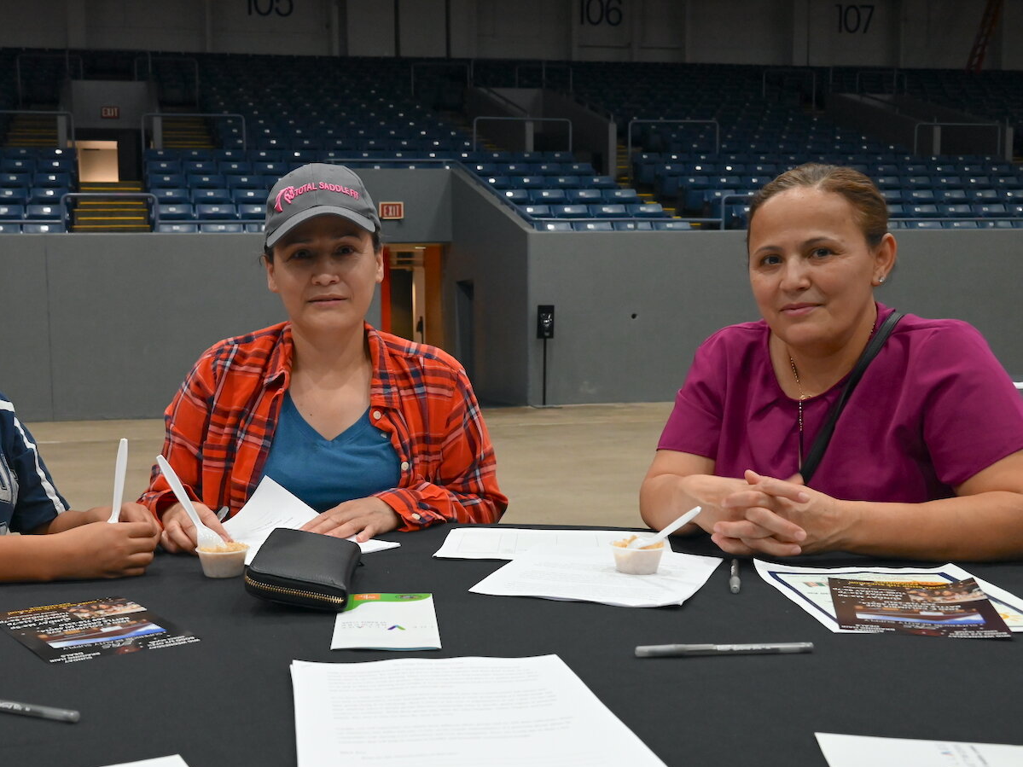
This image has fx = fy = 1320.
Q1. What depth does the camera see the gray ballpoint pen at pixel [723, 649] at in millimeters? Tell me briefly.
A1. About 1005 mm.

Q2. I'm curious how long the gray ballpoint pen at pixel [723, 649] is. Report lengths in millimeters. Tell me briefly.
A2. Estimated 136 mm.

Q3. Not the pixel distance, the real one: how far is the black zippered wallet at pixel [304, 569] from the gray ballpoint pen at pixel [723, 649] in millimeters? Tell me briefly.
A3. The distance is about 353 mm.

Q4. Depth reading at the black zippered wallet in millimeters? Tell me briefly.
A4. It's about 1136 mm away.

